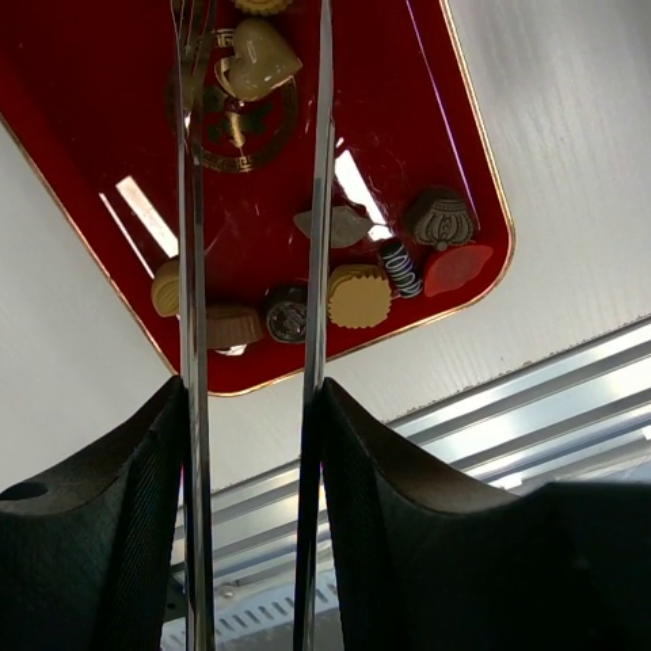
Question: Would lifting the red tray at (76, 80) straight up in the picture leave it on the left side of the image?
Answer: yes

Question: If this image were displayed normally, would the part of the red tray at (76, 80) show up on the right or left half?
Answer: left

